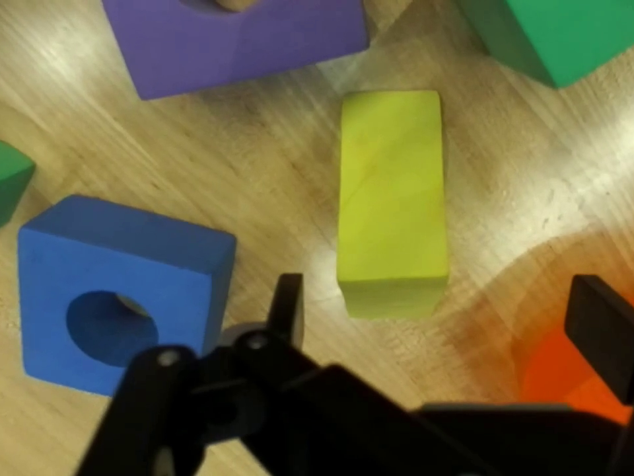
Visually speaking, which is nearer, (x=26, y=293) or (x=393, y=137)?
(x=393, y=137)

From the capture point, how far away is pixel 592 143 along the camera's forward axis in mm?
185

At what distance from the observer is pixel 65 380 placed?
0.723 feet

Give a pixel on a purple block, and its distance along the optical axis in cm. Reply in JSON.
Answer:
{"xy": [234, 45], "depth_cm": 15.0}

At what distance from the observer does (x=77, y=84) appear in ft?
0.668

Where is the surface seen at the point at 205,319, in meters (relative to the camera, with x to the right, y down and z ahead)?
(-0.045, 0.033, 0.198)

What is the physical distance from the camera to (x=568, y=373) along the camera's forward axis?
184mm

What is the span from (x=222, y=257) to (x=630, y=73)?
17.2 centimetres

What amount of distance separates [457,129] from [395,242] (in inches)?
2.36

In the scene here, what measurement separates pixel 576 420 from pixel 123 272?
0.164m

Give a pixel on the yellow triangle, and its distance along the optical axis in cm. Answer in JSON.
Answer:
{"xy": [392, 192], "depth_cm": 16.9}

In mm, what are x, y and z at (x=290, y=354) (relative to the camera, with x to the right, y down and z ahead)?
(-6, 26, 110)

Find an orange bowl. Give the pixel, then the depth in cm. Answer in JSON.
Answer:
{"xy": [564, 370], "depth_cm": 18.7}

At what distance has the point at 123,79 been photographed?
20.0 cm

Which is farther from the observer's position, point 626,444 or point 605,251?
point 605,251

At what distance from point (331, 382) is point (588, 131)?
15.4cm

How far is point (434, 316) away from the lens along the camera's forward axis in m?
0.229

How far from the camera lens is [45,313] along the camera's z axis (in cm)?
20.7

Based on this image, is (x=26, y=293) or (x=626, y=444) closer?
(x=626, y=444)

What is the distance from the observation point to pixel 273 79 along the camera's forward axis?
191 mm
